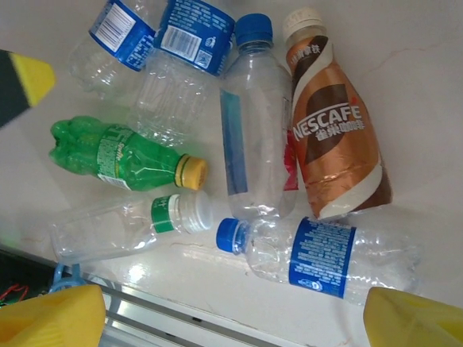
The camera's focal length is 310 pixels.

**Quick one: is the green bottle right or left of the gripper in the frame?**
left

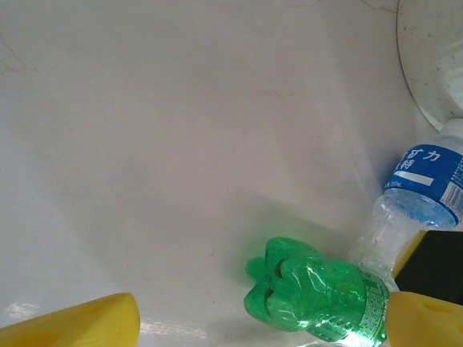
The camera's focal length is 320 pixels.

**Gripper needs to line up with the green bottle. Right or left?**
right

